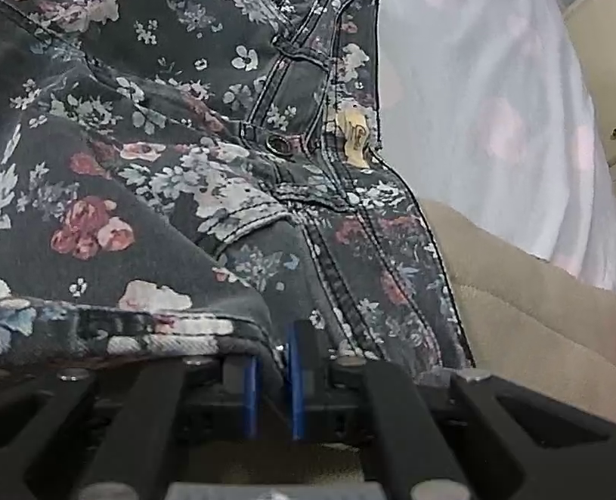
Measured from the camera, the spot at (x=150, y=22) is 12.5 inches away.
The range from the camera to the spot at (x=602, y=462) is 2.4 inches.
The camera's distance to the spot at (x=555, y=65) comes out to 24.1 inches.
Of the spot at (x=593, y=149) and the spot at (x=313, y=133), the one farther from the camera is the spot at (x=593, y=149).
The camera sees the spot at (x=458, y=115) at a depth of 17.5 inches.
The range from the camera to the spot at (x=593, y=229) is 19.3 inches.
